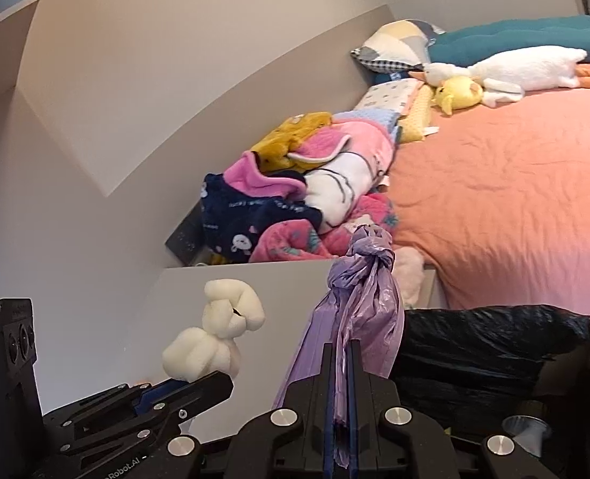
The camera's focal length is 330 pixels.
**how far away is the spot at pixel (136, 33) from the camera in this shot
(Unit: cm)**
~67.4 centimeters

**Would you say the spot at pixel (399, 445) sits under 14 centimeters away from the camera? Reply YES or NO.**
YES

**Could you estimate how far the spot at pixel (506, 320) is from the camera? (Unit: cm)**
~32.8 centimeters

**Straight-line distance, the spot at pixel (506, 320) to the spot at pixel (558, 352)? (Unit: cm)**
~8.8 centimeters

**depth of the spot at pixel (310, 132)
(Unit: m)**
~0.907 meters

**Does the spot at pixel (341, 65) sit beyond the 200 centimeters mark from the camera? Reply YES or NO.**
NO

